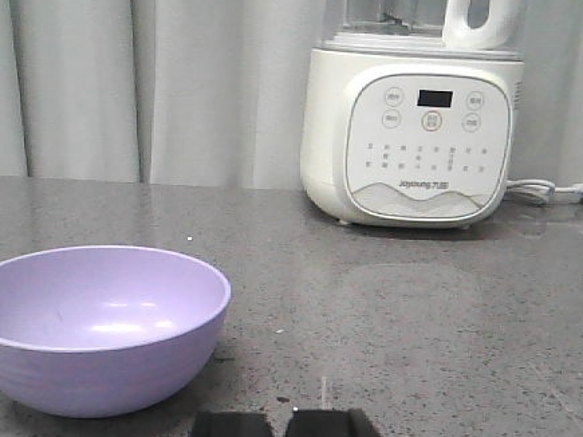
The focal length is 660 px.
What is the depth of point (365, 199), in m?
0.618
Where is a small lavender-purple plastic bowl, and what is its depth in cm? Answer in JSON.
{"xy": [86, 331], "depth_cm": 38.7}
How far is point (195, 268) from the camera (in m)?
0.386
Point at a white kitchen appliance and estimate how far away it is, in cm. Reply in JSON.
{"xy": [417, 63], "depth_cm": 58.4}
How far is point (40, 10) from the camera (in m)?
0.746
